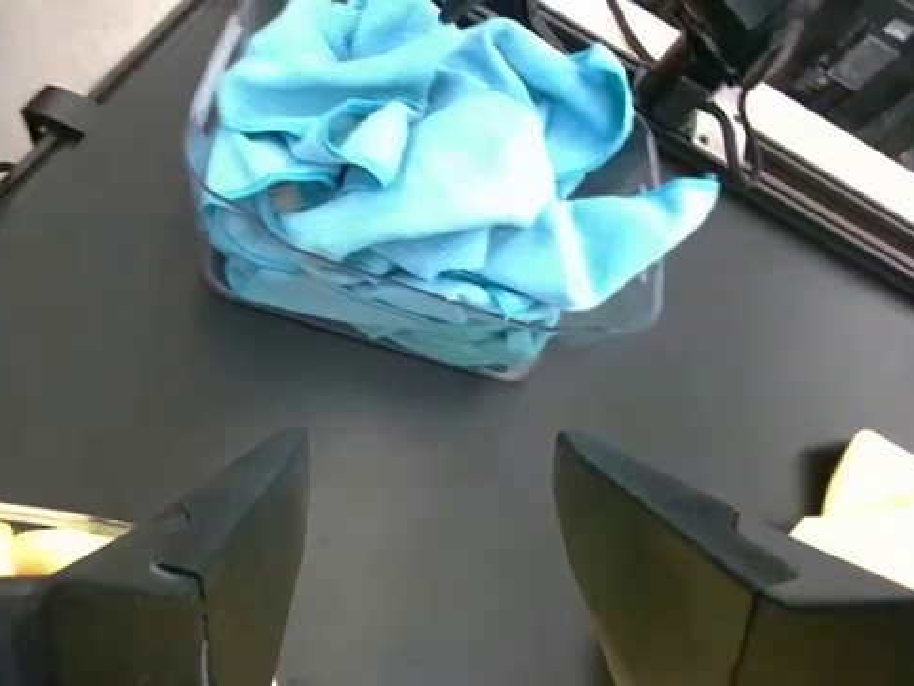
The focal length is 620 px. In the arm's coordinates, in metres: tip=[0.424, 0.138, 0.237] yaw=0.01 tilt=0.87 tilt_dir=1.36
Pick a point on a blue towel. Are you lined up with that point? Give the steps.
Blue towel: at (417, 132)
Going straight down, the gripper lands at: (282, 594)
Gap right in the picture ≈ 0.030 m
Gap up in the picture ≈ 0.184 m
Picture right, in the arm's axes = (cos(yaw), sin(yaw)) = (cos(0.01), sin(0.01)) = (1.000, 0.010)
Picture up, in the arm's axes = (-sin(yaw), cos(yaw)) = (-0.010, 1.000)
Move = gap right · picture right + gap up · picture up = 0.030 · (1.000, 0.010) + 0.184 · (-0.010, 1.000) = (0.028, 0.184) m
Target = tip + move = (0.424, 0.138) + (0.028, 0.184) = (0.452, 0.322) m
Length of the move = √(0.028² + 0.184²) = 0.186 m
Lined up (within 0.02 m)? 0.186 ≥ 0.02, so no
